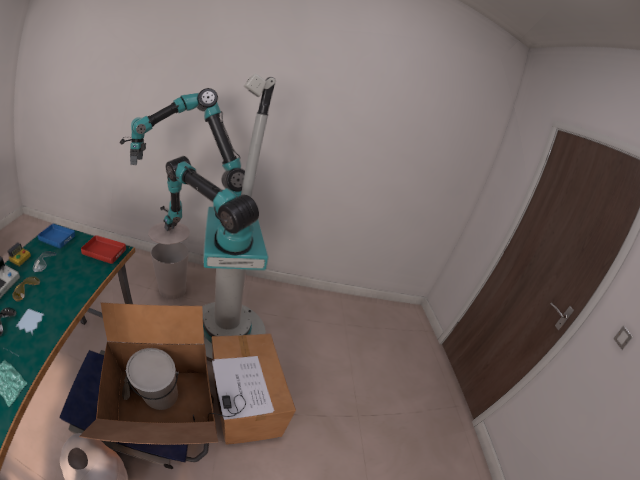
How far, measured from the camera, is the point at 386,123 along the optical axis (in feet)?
5.663

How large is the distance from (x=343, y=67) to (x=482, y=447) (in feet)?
9.117

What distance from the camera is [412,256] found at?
2.290 m

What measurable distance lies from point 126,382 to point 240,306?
81.1 centimetres

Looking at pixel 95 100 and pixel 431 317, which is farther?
pixel 431 317

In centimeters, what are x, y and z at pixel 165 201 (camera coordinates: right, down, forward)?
(-126.4, -31.5, 192.3)

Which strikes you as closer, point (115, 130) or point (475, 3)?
point (475, 3)

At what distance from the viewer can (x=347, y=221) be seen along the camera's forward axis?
2.094 m

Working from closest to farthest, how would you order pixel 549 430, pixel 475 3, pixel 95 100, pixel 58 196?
pixel 549 430
pixel 475 3
pixel 95 100
pixel 58 196

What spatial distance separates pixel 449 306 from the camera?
2.146m

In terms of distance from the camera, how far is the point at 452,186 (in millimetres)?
1974

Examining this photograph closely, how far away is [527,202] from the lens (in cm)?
146.1

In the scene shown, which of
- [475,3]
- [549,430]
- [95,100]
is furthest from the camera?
[95,100]

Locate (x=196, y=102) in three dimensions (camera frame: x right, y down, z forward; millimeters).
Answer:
(-618, -688, 1118)

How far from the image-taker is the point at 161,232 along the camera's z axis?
1540 millimetres

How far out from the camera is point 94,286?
2.531ft

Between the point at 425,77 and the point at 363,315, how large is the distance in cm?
196.7

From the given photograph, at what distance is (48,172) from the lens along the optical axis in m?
1.639

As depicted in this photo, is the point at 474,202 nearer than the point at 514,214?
No

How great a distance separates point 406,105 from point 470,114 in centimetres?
55.0

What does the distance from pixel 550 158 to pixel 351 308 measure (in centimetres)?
199.2

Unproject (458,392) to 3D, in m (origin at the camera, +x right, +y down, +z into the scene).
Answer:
(1.079, 1.188, 1.653)

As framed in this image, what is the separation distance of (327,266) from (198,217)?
1.163 m
